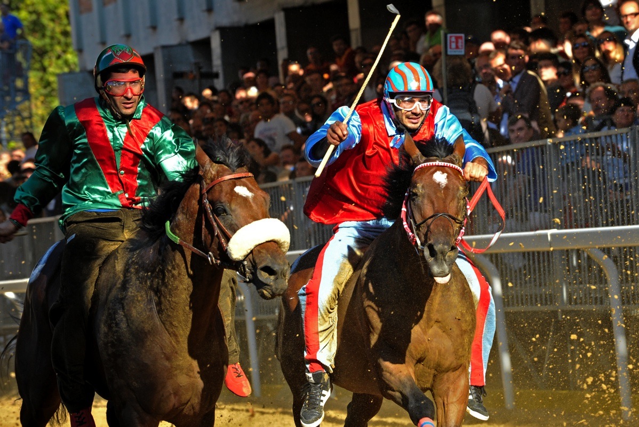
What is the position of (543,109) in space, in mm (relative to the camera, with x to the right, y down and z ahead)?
(1957, -905, 16078)

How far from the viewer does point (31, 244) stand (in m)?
19.2

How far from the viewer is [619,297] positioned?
40.3 feet

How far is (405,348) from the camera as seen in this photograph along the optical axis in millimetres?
9617

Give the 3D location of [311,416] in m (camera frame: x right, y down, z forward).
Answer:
(-0.04, 1.16, 10.55)

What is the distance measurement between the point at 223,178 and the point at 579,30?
852 cm

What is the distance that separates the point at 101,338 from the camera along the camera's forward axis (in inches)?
377

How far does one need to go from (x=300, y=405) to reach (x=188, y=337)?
8.70 ft

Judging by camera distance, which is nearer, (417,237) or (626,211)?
(417,237)

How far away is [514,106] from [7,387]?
17.7ft

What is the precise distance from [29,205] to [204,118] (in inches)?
590

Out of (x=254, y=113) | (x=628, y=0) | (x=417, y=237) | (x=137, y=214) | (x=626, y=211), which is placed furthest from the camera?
(x=254, y=113)

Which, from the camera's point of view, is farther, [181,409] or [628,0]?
[628,0]

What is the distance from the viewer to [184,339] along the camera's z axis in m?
9.31

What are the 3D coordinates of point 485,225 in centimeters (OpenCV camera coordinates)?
(128, 9, 1419)

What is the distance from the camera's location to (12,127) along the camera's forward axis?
125ft

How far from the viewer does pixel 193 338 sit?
9344 mm

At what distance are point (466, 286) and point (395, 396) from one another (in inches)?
35.8

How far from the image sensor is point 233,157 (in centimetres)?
902

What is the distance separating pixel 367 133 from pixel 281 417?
4.67 m

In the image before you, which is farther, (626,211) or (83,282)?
(626,211)

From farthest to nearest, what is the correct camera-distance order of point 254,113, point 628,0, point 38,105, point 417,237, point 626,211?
point 38,105 > point 254,113 > point 628,0 > point 626,211 > point 417,237

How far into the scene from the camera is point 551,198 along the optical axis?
1345 centimetres
